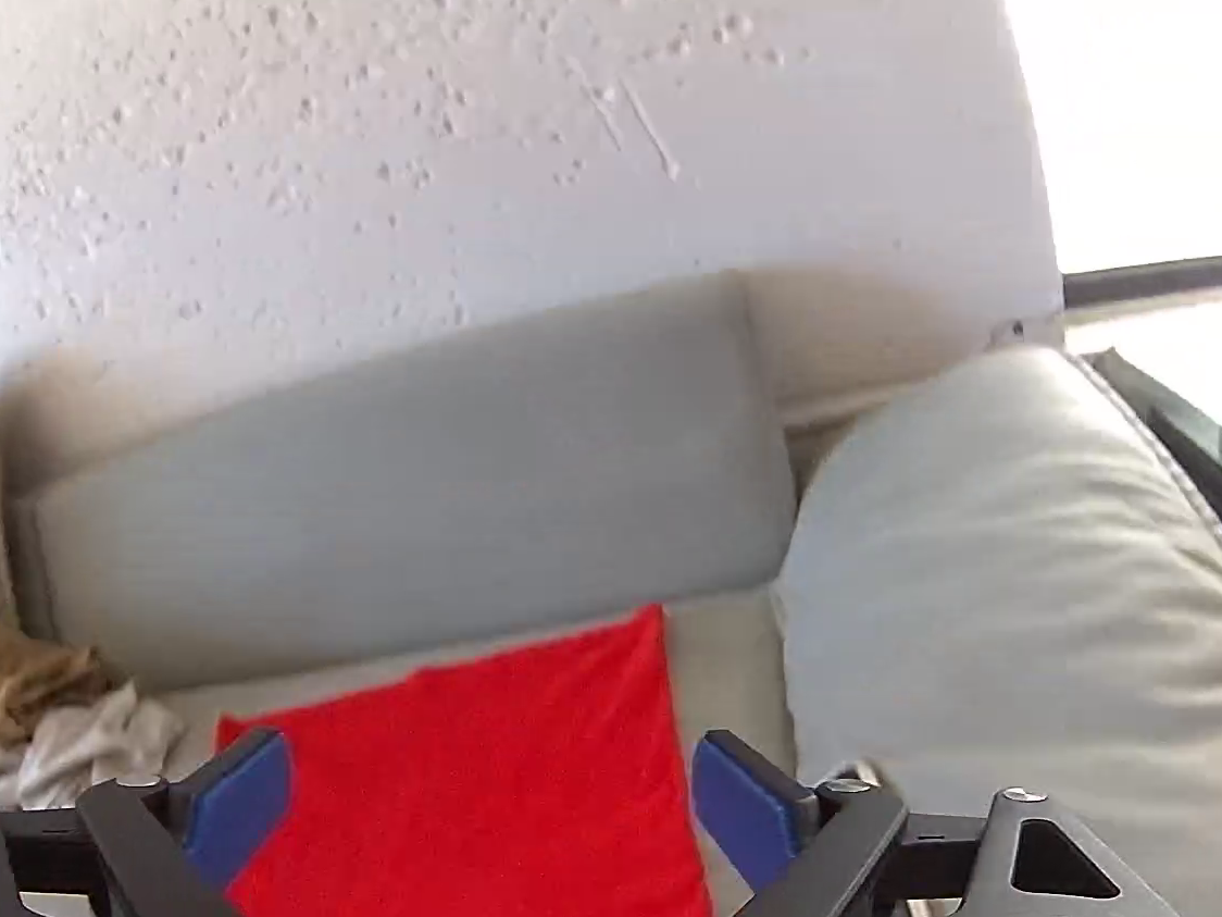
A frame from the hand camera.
Is the horizontal gap from the pale cushion at pixel (x=1009, y=602) to the left edge bigger than half the image width? yes
Which half of the photo could you skip when looking for the part of the pale cushion at pixel (x=1009, y=602), right or left? left
